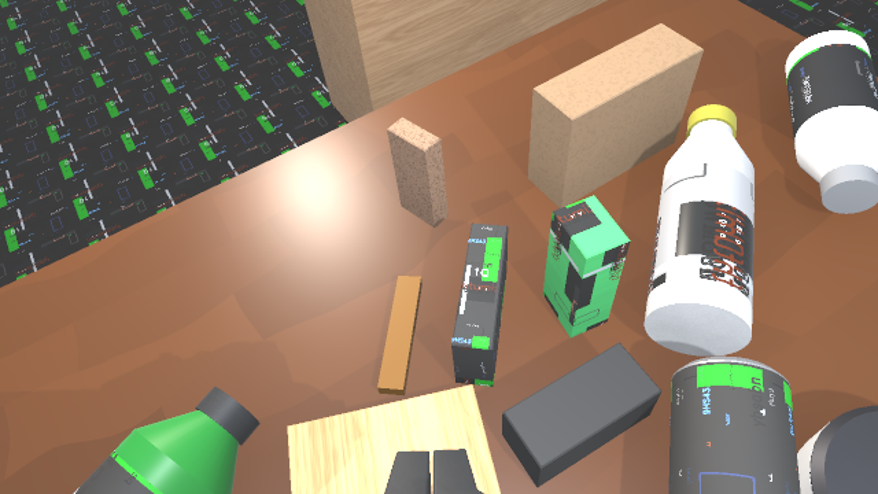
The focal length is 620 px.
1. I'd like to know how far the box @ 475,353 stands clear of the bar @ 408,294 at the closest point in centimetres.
3 centimeters
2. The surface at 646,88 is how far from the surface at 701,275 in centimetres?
12 centimeters
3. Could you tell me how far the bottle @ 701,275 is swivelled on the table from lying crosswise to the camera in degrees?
73 deg
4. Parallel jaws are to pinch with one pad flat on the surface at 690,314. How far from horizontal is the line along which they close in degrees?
0 deg
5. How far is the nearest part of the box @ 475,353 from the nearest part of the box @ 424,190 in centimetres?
4 centimeters
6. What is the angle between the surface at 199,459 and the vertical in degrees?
41 deg
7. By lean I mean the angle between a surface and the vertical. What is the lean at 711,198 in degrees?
84 deg
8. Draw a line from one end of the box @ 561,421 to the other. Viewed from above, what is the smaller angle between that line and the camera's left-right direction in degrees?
30 deg
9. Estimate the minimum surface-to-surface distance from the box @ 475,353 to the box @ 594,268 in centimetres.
2 centimeters
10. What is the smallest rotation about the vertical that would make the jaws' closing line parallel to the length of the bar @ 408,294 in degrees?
81 deg
